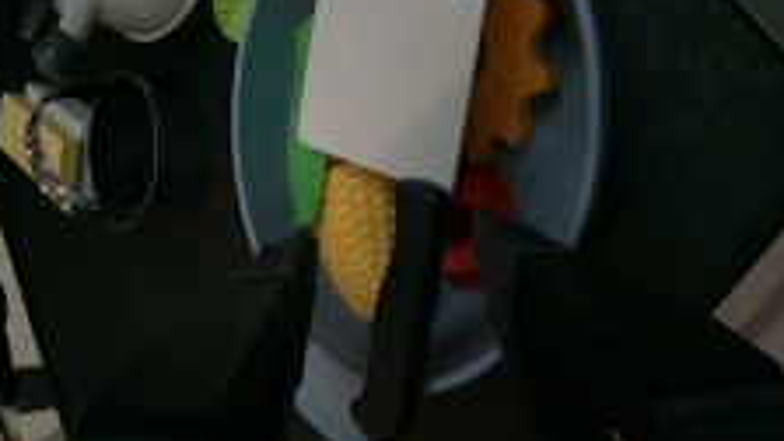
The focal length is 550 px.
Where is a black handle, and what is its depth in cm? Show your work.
Pixel: (383, 411)
Opposite edges: (379, 308), (430, 318)
Size in pixels = sqrt((430 - 379)**2 + (318 - 308)**2) = 52 px
Real size ~ 1.4 cm
Distance from the camera = focal length * real size / size in pixels = 550 * 1.4 / 52 = 14.8 cm
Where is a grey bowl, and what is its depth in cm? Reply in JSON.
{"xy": [561, 148], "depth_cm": 16.9}
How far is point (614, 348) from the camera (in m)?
0.081
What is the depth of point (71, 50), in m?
0.239
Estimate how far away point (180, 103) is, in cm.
26.2
